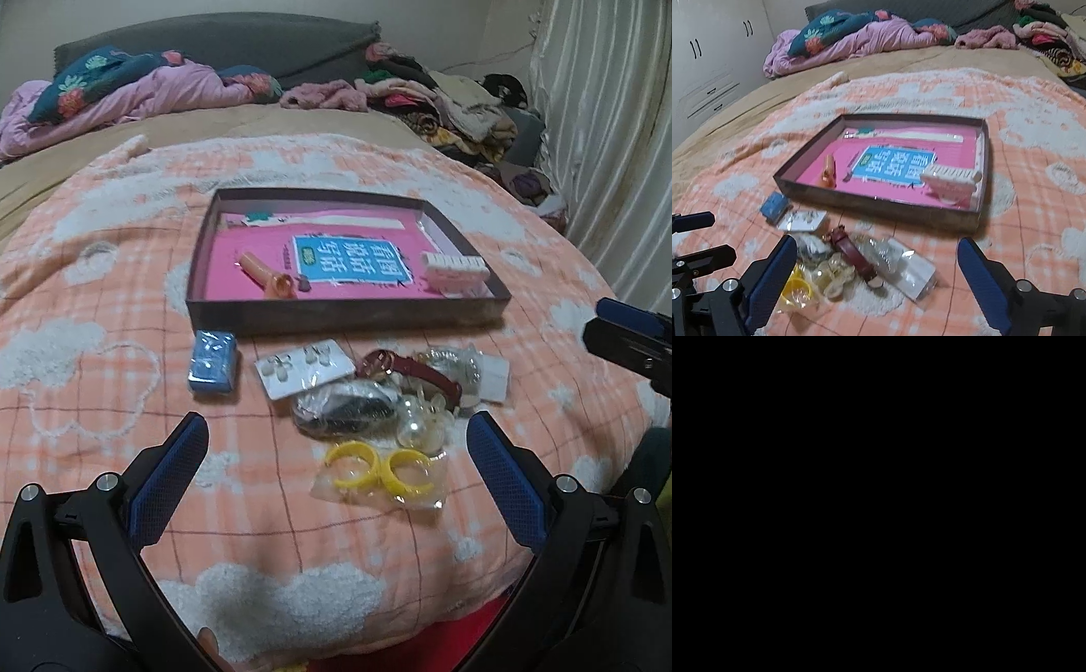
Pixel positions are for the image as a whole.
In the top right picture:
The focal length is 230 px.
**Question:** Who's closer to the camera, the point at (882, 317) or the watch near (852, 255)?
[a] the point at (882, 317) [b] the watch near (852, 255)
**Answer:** a

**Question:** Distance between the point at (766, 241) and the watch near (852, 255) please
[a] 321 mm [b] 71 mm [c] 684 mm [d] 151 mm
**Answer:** d

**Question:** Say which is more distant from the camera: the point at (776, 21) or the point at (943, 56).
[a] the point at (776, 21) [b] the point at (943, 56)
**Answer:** a

